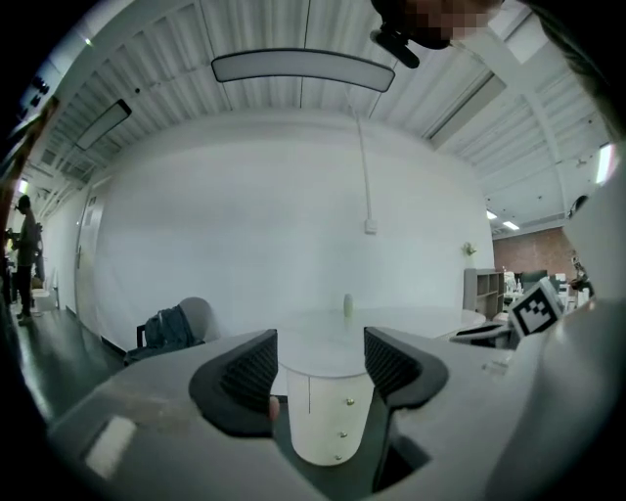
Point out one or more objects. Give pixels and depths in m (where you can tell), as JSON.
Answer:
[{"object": "dark backpack", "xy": [163, 329]}, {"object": "pale chair", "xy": [201, 314], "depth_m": 0.768}]

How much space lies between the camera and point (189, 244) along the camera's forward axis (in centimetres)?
85.4

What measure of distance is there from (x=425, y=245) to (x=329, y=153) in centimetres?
111.5

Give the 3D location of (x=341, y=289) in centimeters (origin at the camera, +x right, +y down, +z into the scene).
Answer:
(16.7, 24.3, 95.1)

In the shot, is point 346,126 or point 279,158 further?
point 346,126

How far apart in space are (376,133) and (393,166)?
415mm

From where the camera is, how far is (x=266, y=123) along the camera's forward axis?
1.02 meters

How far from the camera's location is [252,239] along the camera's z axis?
3.007ft

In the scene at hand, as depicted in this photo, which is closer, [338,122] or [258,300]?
[258,300]

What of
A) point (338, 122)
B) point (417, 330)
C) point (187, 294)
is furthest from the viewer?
point (338, 122)

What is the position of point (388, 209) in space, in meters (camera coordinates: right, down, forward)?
(0.567, -0.340, 1.060)

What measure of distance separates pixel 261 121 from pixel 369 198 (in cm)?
119.1

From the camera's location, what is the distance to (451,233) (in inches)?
44.61

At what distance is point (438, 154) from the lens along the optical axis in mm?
1252

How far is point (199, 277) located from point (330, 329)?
0.92m

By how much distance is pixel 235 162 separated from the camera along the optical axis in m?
0.95

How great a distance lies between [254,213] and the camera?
935mm

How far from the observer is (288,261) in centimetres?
92.9
